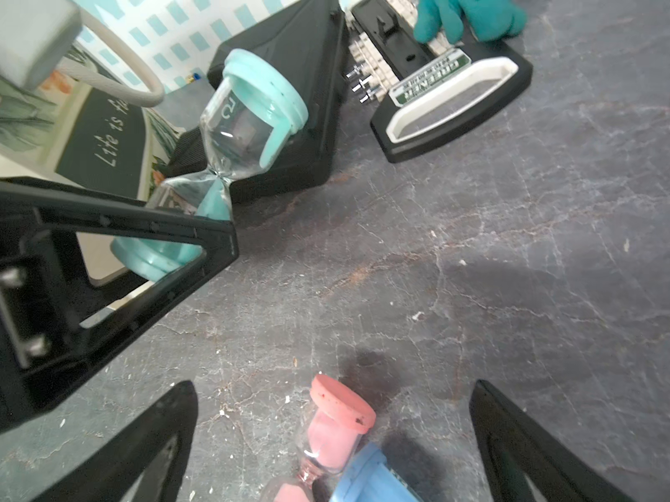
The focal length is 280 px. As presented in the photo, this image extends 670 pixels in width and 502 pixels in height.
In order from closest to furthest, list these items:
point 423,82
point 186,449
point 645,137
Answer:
1. point 186,449
2. point 645,137
3. point 423,82

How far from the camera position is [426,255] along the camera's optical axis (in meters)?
0.211

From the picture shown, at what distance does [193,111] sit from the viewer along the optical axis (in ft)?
1.687

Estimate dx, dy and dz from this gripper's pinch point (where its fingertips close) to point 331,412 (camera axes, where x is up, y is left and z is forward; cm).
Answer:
(-3.6, 0.3, 6.3)

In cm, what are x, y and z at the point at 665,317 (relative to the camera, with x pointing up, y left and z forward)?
(-3.2, -16.8, 14.3)

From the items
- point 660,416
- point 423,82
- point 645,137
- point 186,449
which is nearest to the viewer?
point 186,449

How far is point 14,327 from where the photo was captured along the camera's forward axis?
8.0cm

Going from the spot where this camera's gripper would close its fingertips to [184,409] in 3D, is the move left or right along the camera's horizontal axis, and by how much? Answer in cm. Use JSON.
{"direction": "left", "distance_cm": 4.9}

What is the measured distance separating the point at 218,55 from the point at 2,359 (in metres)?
0.419

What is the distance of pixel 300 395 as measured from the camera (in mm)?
213

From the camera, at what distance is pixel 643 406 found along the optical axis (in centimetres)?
13.6

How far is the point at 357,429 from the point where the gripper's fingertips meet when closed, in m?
0.078

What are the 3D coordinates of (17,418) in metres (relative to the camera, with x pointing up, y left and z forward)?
(-0.045, 0.092, 0.083)

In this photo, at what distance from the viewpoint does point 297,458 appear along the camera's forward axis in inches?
7.74

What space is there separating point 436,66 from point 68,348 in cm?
31.5

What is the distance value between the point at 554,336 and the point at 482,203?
0.092m

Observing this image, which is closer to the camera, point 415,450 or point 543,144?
point 415,450

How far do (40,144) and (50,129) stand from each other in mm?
20

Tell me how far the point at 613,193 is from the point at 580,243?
0.037 m

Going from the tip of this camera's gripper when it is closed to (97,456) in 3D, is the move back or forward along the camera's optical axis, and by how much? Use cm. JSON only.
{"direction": "back", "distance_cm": 3.0}

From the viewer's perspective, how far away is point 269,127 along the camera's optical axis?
14.1 centimetres

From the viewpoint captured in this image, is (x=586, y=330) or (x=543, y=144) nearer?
(x=586, y=330)

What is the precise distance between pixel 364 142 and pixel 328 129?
0.131 feet

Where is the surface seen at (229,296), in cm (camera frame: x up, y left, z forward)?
(-4.2, 10.7, 28.6)

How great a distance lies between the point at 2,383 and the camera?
79 millimetres

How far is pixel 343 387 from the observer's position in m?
0.185
